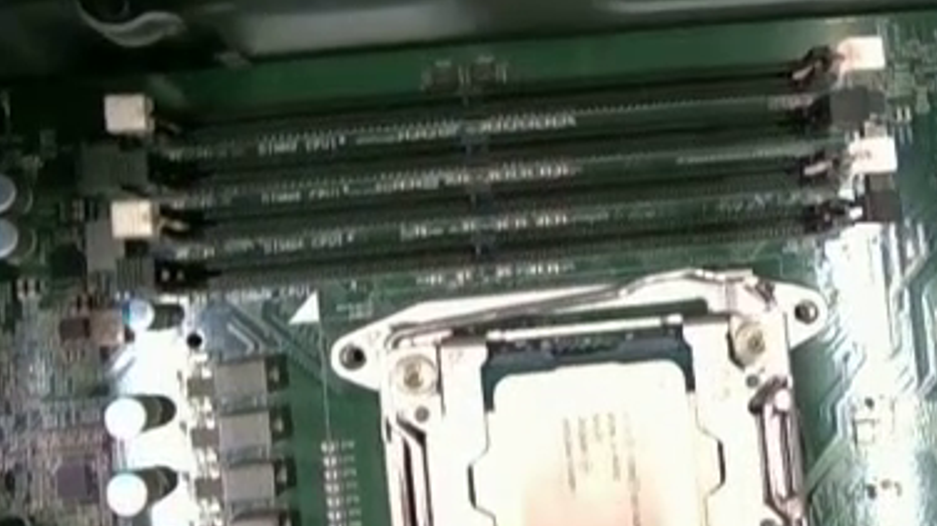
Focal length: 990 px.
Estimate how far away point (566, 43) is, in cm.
20.8
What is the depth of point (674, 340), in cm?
20.1
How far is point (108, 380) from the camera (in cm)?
20.0
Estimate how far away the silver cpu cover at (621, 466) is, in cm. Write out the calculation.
True size ≈ 8.3 cm
Edges: (389, 493), (800, 447)
Apparent size = √((800 - 389)² + (493 - 447)²) = 414 px
Distance = focal length · true size / apparent size = 990 · 8.3 / 414 = 19.8 cm
